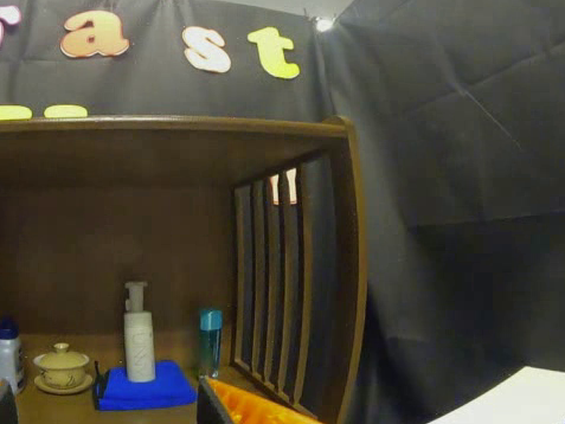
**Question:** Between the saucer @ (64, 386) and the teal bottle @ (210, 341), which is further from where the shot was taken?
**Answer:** the teal bottle

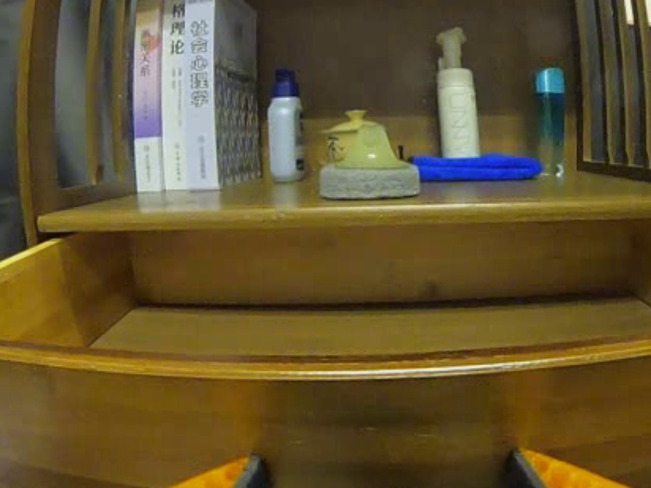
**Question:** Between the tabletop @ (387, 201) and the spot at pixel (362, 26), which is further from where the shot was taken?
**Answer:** the spot at pixel (362, 26)

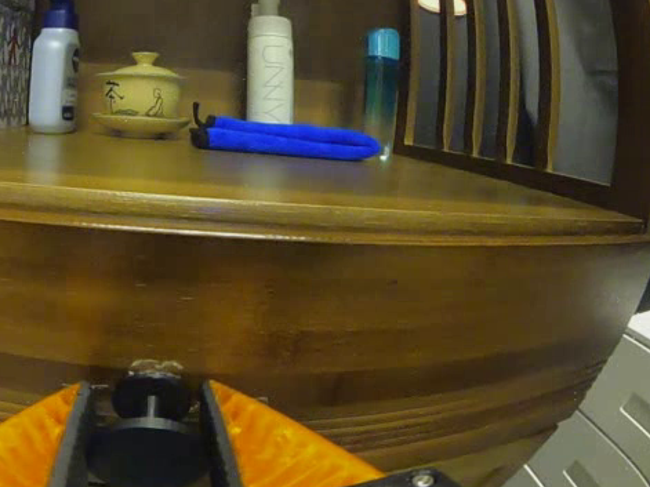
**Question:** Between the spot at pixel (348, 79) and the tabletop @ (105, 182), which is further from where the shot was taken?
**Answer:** the spot at pixel (348, 79)

